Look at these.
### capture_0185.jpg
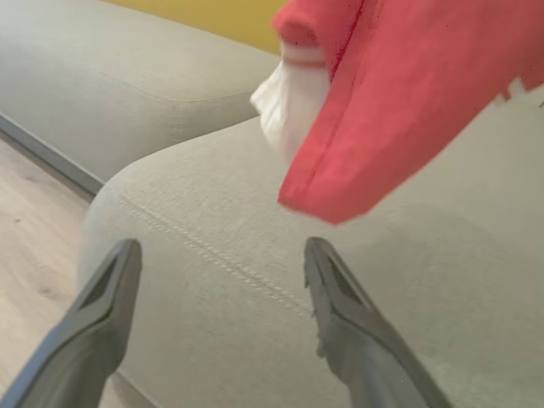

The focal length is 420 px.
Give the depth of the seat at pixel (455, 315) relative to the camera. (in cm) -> Around 34.3cm.
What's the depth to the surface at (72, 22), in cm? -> It's about 100.8cm away.
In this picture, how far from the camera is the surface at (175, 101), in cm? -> It's about 71.9cm away.
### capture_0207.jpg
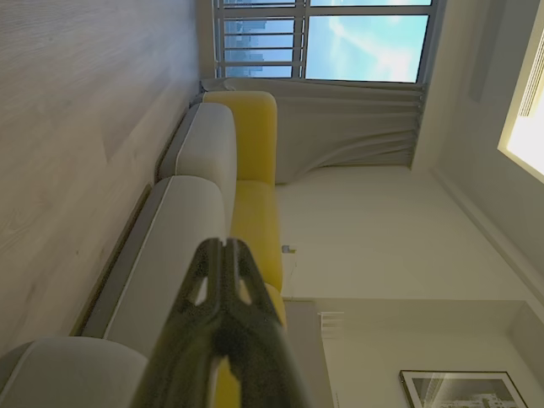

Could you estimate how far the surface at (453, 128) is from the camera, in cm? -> The surface at (453, 128) sits about 411.3cm away.
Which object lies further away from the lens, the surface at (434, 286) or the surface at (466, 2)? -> It's the surface at (466, 2).
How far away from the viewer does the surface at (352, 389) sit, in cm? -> Somewhere near 236.6cm.
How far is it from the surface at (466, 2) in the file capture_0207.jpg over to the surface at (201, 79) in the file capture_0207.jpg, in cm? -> Straight line: 236.1cm.
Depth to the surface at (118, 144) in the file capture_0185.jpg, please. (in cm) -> About 77.7cm from the camera.
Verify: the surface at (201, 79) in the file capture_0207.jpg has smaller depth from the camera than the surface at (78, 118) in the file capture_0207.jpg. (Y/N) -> N
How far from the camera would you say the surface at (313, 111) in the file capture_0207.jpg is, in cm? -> The camera is 375.7cm from the surface at (313, 111) in the file capture_0207.jpg.
